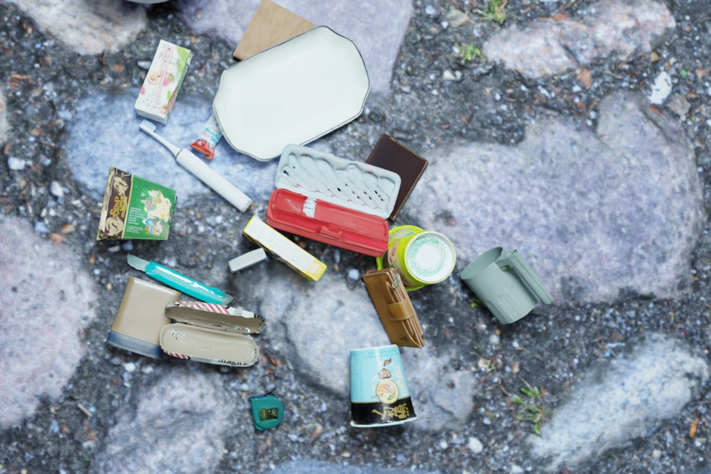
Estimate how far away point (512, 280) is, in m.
0.975
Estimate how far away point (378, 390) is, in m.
0.945
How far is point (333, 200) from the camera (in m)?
0.970
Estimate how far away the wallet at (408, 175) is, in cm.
105.5
